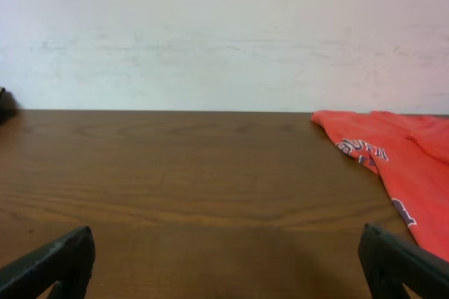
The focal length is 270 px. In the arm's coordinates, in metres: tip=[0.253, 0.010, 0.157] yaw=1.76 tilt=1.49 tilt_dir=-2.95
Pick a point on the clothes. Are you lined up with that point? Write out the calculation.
Clothes: at (426, 174)
Where the gripper would land if it went straight down: below the picture
Error right in the picture ≈ 0.289 m
Error up in the picture ≈ 0.260 m
Picture right, in the arm's axes = (cos(yaw), sin(yaw)) = (cos(1.76), sin(1.76)) = (-0.188, 0.982)
Picture up, in the arm's axes = (-sin(yaw), cos(yaw)) = (-0.982, -0.188)
Move = error right × picture right + error up × picture up = 0.289 × (-0.188, 0.982) + 0.260 × (-0.982, -0.188) = (-0.310, 0.235) m
New position = tip + move = (0.253, 0.010) + (-0.310, 0.235) = (-0.057, 0.245) m
Distance to move = √((-0.310)² + 0.235²) = 0.389 m
Lined up (within 0.02 m)? 0.389 ≥ 0.02, so no
